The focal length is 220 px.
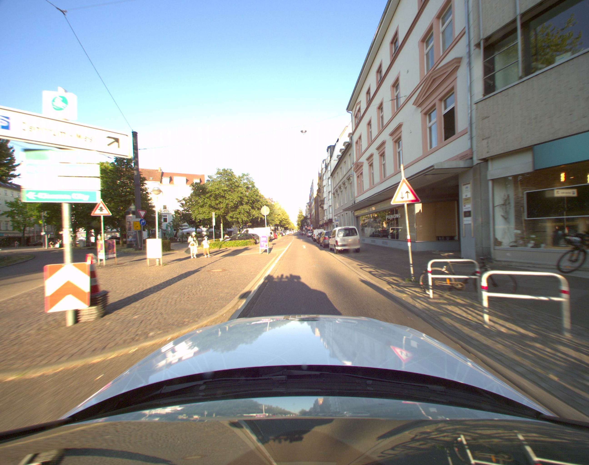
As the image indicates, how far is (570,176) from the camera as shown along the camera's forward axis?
24.6 ft

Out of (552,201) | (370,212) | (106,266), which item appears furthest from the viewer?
(370,212)

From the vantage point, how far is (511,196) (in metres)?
7.60

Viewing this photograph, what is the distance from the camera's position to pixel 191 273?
820cm

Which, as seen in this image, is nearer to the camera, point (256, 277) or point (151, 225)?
point (256, 277)

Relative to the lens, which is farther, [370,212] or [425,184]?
[370,212]

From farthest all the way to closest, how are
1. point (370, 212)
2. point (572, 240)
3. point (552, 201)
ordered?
point (370, 212)
point (552, 201)
point (572, 240)

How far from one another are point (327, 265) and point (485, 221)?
242 inches

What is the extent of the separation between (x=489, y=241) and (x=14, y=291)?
15.2 meters

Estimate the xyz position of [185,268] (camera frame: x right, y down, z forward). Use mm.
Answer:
(-4838, 1595, 9414)

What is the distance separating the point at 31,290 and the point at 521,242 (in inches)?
598

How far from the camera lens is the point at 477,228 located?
27.0 ft

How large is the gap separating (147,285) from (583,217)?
41.4ft

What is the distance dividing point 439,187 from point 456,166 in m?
4.26

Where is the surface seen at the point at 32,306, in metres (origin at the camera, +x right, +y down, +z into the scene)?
(-5.81, 1.63, 4.81)

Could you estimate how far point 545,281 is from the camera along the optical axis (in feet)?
17.3

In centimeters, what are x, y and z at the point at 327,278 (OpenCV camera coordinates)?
(96, 153, 725)

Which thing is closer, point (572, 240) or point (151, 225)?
point (572, 240)

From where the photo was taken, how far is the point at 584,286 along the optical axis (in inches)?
183

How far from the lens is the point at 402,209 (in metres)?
14.6

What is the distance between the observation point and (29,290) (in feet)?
21.8

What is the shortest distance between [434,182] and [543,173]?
3.73m

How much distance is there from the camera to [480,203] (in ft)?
26.5
